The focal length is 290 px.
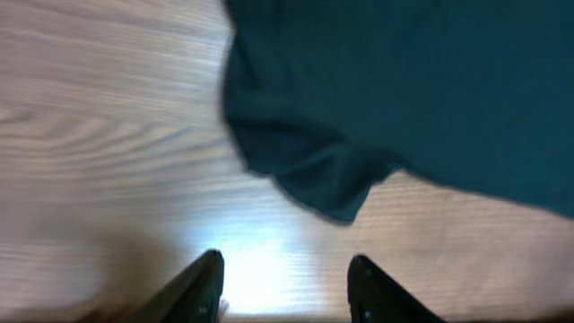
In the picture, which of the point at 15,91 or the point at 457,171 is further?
the point at 457,171

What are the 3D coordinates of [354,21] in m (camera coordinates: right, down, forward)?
(0.064, -0.136, 0.279)

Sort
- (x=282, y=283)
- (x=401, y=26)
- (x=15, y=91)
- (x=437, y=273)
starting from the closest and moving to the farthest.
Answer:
(x=15, y=91)
(x=401, y=26)
(x=282, y=283)
(x=437, y=273)

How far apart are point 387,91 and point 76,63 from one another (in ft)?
0.935

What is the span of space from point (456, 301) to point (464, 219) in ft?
0.361

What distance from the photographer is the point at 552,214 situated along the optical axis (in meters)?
0.366

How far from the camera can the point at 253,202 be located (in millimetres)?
294

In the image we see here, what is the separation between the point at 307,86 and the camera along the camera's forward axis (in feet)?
0.922

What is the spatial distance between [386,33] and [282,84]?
116mm

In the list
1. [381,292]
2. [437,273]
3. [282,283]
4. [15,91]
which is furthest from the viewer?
[437,273]

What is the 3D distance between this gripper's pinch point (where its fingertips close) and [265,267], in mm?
229

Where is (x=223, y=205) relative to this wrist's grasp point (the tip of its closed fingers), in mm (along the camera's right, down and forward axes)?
(-62, 10, 194)

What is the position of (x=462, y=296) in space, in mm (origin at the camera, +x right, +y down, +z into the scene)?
(220, 169, 363)

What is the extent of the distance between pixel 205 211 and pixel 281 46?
0.571 ft

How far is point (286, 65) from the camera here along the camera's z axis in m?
0.274

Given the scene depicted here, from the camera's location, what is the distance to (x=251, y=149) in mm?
279

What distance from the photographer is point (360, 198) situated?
307mm

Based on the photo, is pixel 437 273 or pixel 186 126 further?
pixel 437 273

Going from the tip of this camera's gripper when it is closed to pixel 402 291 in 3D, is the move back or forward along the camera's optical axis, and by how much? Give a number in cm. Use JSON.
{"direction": "back", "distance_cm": 2.8}

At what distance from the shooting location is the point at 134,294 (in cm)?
28.9

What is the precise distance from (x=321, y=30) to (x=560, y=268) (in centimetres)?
43.8

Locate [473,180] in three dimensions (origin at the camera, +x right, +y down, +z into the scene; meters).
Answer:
(0.214, 0.021, 0.333)

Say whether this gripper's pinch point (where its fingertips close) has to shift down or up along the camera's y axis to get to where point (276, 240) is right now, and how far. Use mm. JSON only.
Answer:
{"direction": "down", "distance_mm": 49}

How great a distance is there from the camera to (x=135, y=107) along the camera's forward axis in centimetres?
25.8

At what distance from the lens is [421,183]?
324mm

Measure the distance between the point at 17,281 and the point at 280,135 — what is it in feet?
0.914

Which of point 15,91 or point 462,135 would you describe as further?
point 462,135
